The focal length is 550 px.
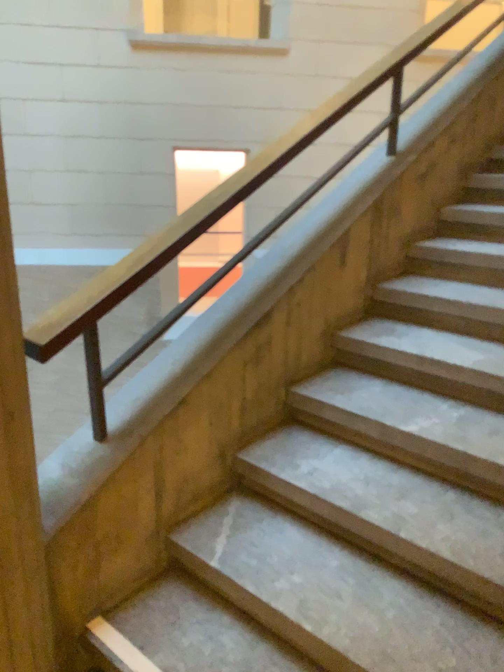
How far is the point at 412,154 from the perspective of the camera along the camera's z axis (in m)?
2.63

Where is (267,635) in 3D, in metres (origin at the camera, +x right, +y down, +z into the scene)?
(0.05, 0.89, 1.59)

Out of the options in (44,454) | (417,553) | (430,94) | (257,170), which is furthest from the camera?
(430,94)

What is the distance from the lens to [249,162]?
1.96 metres

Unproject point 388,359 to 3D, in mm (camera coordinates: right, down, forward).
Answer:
(553, 125, 2205)

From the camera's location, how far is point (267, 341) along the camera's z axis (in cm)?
203

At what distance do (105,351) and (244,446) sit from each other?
0.65m

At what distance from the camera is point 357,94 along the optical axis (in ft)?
7.40

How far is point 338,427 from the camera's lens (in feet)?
6.70

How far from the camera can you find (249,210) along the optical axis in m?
2.04

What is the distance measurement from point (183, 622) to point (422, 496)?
0.82 metres

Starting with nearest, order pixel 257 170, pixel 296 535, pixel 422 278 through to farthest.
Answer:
pixel 296 535 → pixel 257 170 → pixel 422 278

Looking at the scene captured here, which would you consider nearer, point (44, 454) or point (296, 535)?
point (44, 454)

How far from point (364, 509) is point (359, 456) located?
0.98ft

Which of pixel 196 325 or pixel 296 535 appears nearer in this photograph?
pixel 296 535

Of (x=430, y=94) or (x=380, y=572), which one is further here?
(x=430, y=94)

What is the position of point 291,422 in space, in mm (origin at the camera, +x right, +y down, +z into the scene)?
(161, 375, 2189)

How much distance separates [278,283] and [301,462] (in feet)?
2.16

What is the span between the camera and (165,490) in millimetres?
1763

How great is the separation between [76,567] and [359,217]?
1.69 meters

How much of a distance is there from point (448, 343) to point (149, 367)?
3.88 feet

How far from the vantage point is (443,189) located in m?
2.95

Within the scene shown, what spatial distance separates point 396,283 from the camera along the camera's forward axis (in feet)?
8.46
